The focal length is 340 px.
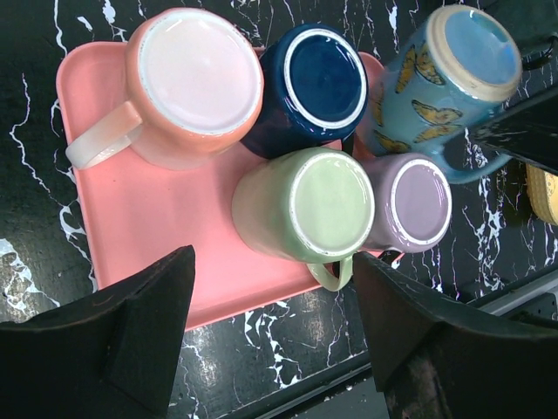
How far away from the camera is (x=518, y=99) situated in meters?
0.498

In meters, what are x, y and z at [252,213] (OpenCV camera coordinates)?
(-0.021, 0.001, 0.258)

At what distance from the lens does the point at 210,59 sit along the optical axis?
19.3 centimetres

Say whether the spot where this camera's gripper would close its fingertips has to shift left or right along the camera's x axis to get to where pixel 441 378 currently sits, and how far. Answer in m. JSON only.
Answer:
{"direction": "right", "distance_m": 0.036}

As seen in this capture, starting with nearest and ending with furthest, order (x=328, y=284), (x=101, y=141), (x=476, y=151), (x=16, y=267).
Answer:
(x=101, y=141)
(x=16, y=267)
(x=328, y=284)
(x=476, y=151)

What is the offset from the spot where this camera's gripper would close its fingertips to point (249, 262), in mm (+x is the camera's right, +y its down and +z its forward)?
(-25, 24, 147)

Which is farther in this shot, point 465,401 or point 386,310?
point 386,310

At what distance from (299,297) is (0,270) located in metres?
0.230

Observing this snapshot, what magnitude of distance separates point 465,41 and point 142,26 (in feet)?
0.689

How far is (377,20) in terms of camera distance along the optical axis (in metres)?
0.375

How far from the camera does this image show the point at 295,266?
31.6cm

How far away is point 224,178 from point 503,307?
42.2 centimetres

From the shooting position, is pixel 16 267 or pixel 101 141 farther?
pixel 16 267

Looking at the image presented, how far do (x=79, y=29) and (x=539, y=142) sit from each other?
0.335 metres

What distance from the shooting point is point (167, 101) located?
0.183m

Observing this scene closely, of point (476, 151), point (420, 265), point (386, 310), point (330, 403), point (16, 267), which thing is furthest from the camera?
point (476, 151)

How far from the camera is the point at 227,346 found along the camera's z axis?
0.288 metres

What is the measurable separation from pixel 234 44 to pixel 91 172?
5.34 inches

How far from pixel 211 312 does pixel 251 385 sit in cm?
8.0

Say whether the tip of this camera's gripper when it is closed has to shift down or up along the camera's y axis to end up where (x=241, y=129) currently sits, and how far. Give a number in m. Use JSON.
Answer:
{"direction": "up", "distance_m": 0.069}

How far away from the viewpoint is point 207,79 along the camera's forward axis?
19.2cm

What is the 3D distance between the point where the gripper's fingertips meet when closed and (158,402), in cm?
7.0

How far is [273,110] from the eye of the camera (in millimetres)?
232

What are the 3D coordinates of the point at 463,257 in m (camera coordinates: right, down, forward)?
(0.234, 0.058, 0.432)

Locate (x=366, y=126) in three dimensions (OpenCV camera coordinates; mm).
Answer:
(75, -76, 297)

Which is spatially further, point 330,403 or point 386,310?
point 330,403

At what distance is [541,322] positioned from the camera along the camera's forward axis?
46.8 centimetres
